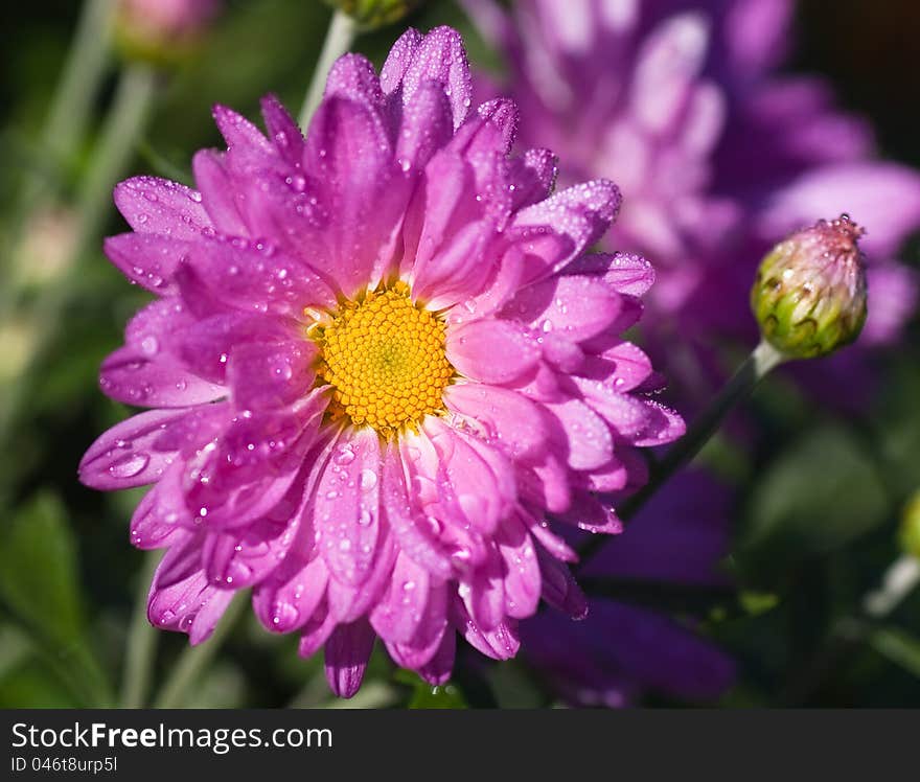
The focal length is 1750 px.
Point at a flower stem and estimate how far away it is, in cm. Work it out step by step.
Position in the image: (696, 436)
Opposite edges: (581, 559), (774, 348)
Size in pixels = √((774 − 581)² + (559 − 348)²) = 286 px
Physical size ≈ 2.6 cm
Distance from the camera = focal length × physical size / size in pixels = 1750 × 2.6 / 286 = 15.9 cm
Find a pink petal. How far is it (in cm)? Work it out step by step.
Position in the image: (351, 188)
Opposite edges: (345, 98), (358, 291)
Size in pixels = √((358 − 345)² + (291 − 98)²) = 193 px
Physical size ≈ 1.6 cm
Distance from the camera = focal length × physical size / size in pixels = 1750 × 1.6 / 193 = 14.5 cm
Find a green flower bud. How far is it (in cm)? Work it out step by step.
Position in the image: (812, 290)
Opposite edges: (787, 357), (844, 214)
Size in pixels = √((844 − 787)² + (357 − 214)²) = 154 px
Physical size ≈ 1.4 cm
Distance from the camera = focal length × physical size / size in pixels = 1750 × 1.4 / 154 = 15.9 cm
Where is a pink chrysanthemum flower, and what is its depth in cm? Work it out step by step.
Position in the image: (373, 373)
Opposite edges: (342, 692), (410, 33)
Size in pixels = √((410 − 342)² + (692 − 33)²) = 662 px
Physical size ≈ 5.5 cm
Distance from the camera = focal length × physical size / size in pixels = 1750 × 5.5 / 662 = 14.5 cm
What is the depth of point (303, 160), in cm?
14.3
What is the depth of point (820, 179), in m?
0.23
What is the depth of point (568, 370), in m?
0.14
